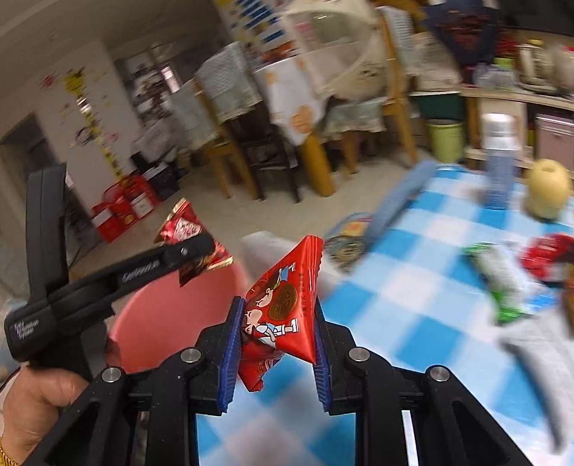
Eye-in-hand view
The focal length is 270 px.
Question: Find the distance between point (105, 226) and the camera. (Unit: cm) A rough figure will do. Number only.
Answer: 242

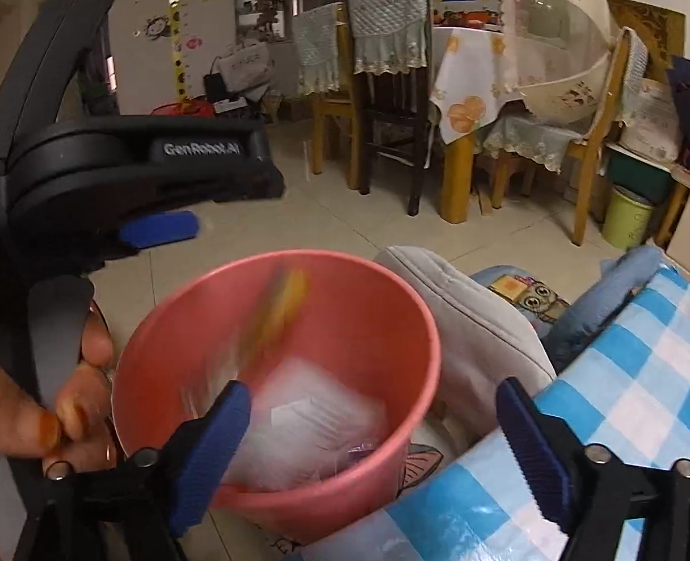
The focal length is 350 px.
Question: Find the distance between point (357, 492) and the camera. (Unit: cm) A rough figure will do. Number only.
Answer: 15

